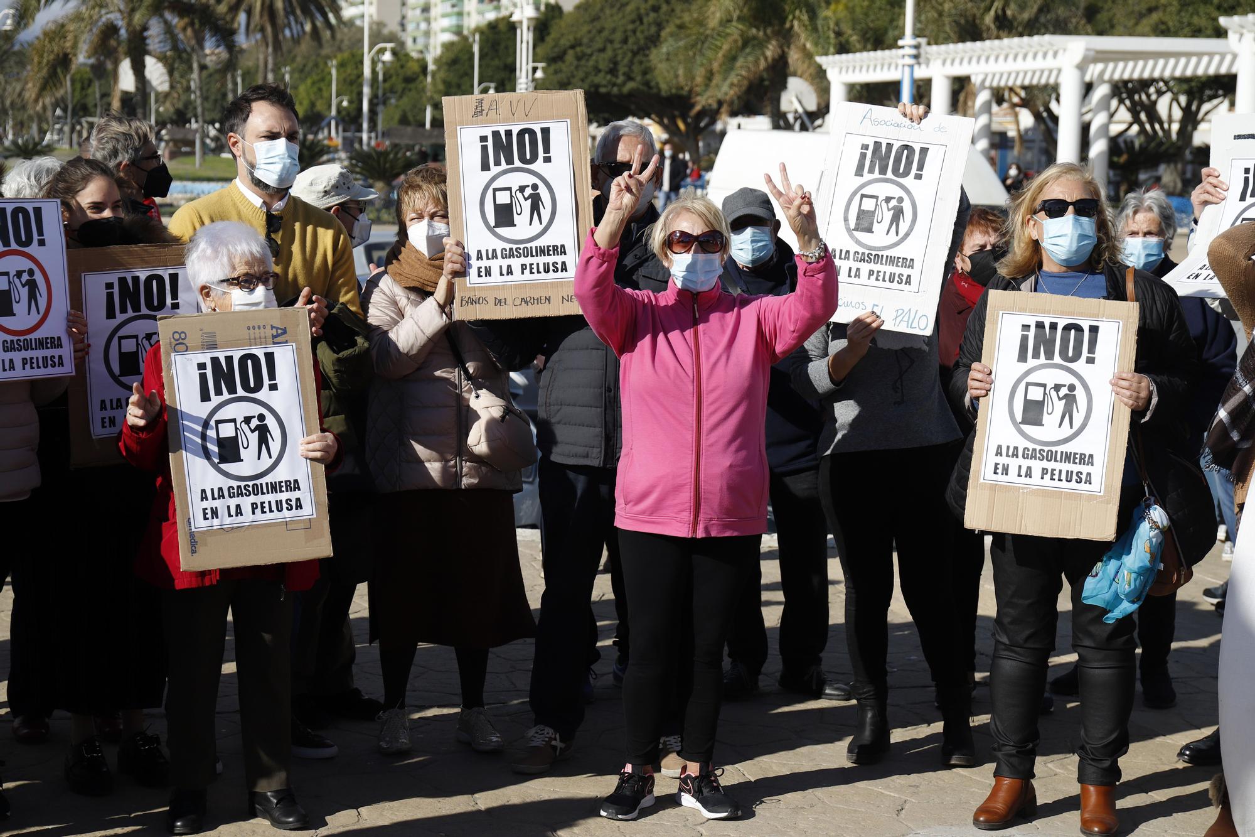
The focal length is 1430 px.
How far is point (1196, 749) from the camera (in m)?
5.043
